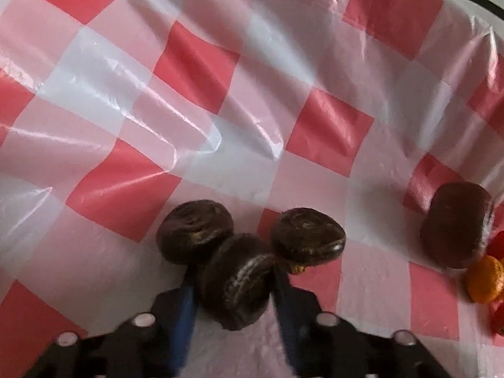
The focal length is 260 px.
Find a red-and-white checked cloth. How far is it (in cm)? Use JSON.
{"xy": [80, 87], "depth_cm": 11.7}
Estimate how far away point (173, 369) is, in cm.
6.3
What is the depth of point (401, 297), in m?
0.139
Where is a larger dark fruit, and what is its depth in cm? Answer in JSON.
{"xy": [306, 238], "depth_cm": 12.6}
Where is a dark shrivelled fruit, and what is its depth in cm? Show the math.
Position in the image: (196, 226)
Edge pixels: (166, 259), (219, 203)
Size in the image = sqrt((219 - 166)^2 + (259 - 203)^2) = 77 px
True size ≈ 3.8 cm
Distance = focal length * true size / size in the image = 260 * 3.8 / 77 = 12.8 cm
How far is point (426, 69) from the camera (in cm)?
12.8
